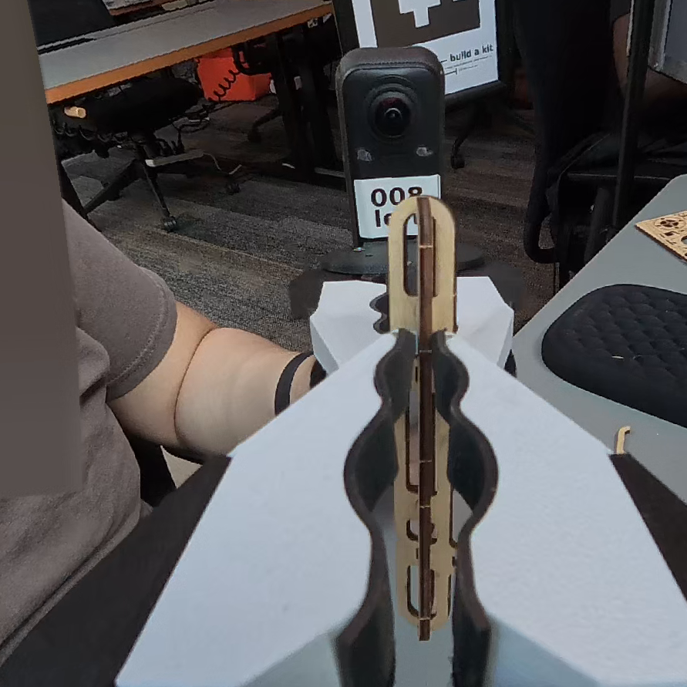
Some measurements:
Prompt: What is the distance between the camera and point (621, 10)?
Response: 38 inches.

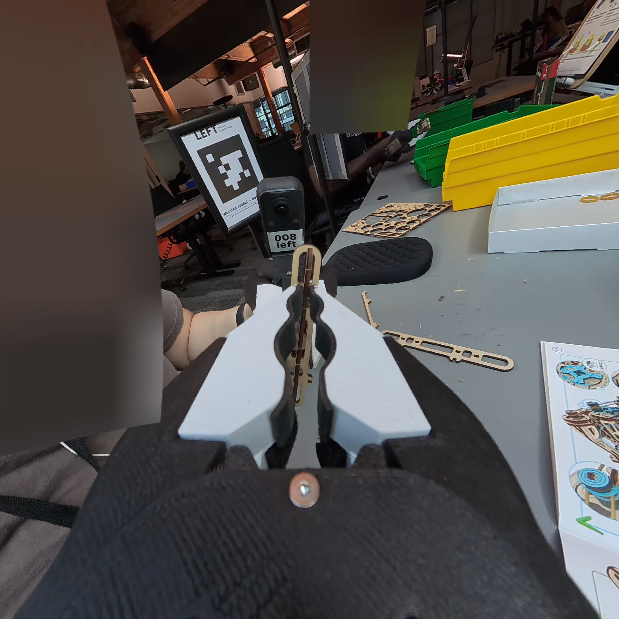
Prompt: What is the distance between the camera and point (444, 150)?
Response: 26 inches.

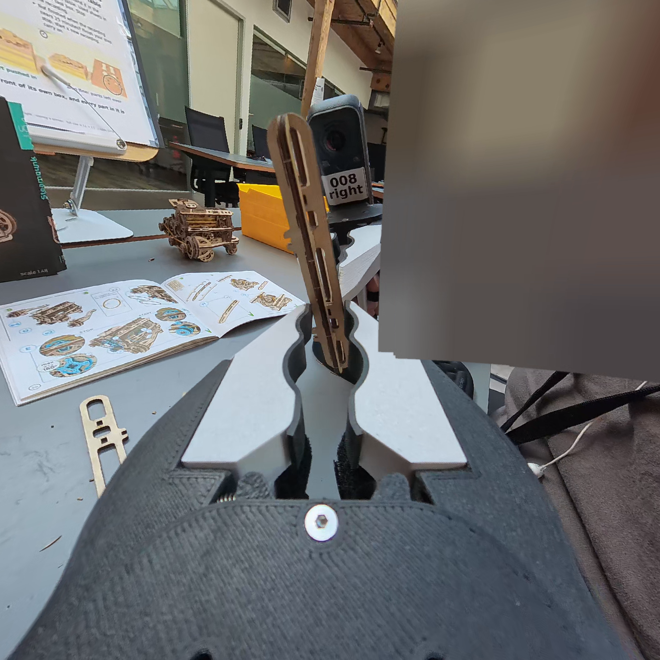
Prompt: What is the distance between the camera and point (288, 275)?
Response: 19 inches.

